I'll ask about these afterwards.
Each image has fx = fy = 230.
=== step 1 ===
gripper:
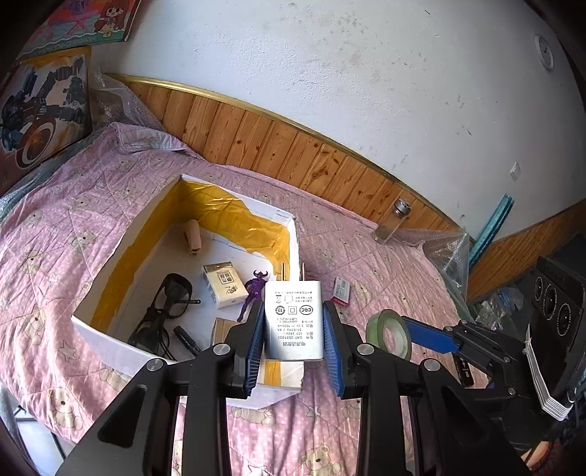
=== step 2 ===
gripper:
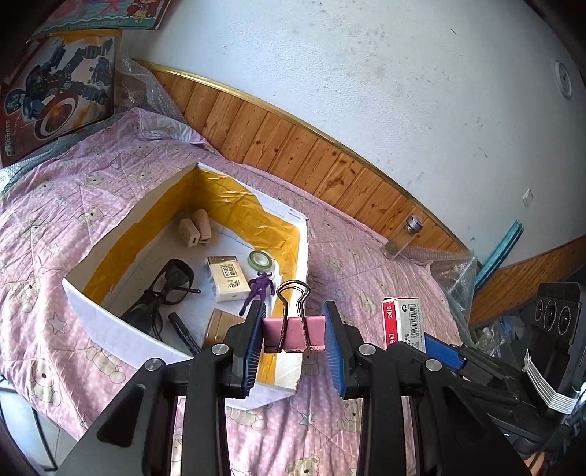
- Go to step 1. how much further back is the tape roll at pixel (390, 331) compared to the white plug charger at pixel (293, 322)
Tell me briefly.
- Looks like 0.038 metres.
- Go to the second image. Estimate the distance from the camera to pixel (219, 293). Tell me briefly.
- Around 0.316 metres.
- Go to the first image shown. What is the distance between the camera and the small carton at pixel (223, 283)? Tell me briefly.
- Estimated at 0.347 metres.
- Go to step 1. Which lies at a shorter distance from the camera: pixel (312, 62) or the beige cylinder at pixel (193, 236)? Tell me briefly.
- Closer: the beige cylinder at pixel (193, 236)
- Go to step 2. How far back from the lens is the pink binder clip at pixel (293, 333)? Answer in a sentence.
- Its depth is about 0.114 metres.
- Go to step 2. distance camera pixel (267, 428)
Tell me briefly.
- Somewhere near 0.213 metres.
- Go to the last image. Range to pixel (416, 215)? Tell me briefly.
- 0.813 metres from the camera.
